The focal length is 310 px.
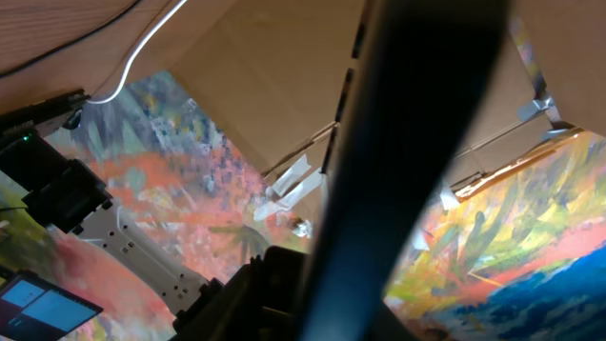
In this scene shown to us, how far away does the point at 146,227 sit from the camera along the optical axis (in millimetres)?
1221

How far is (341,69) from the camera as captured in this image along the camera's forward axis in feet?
2.91

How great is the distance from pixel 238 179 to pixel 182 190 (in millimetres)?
220

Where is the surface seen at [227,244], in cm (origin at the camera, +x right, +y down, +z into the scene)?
(-30.6, 29.9, 125.4)

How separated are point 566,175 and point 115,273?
1732mm

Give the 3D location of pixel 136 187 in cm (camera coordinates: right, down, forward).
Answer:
(-60.7, 6.1, 112.8)

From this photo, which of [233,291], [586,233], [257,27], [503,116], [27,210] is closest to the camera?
[233,291]

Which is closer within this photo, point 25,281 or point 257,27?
point 257,27

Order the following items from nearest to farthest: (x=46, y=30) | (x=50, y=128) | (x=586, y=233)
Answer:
(x=46, y=30) < (x=50, y=128) < (x=586, y=233)

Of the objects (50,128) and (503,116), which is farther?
(503,116)

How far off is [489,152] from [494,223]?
13.94 inches

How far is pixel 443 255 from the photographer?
127.9 centimetres

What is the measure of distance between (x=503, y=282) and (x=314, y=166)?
3.362 ft

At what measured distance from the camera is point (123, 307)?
1.32m

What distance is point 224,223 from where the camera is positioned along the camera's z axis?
1.20 metres

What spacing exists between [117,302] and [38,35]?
4.361 ft

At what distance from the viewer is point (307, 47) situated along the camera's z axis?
0.86 metres

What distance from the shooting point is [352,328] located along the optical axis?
0.06 m

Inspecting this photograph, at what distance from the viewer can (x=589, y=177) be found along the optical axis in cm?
107.3

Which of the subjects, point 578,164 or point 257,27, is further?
point 578,164

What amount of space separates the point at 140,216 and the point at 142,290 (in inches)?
13.07

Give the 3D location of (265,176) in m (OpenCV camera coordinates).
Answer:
(-0.129, 0.021, 1.068)

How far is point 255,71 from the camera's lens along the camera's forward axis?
0.90 metres
